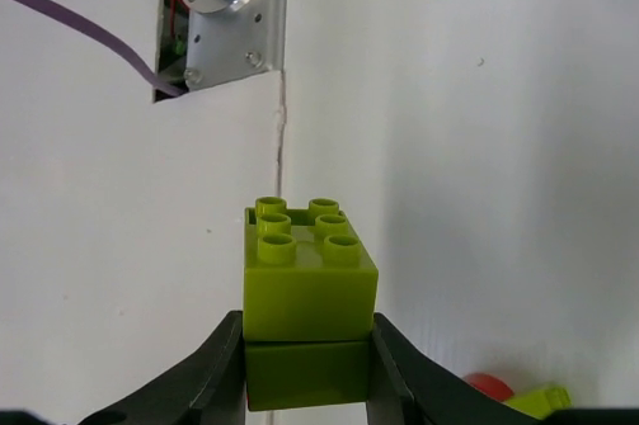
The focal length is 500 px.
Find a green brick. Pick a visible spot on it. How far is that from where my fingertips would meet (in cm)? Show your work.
Where the fingertips would meet: pixel (307, 326), depth ≈ 14.9 cm
Green brick: pixel (311, 273), depth ≈ 11.7 cm
Ahead = object depth − fingertip depth = 11.7 − 14.9 = -3.2 cm
Right of the fingertips ≈ 0.2 cm
Down from the fingertips ≈ -1.7 cm
Distance = √(ahead² + right² + down²) = √((-3.2)² + 0.2² + (-1.7)²) = 3.6 cm
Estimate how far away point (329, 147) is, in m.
0.32
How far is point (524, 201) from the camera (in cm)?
25.3
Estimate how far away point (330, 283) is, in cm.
11.8
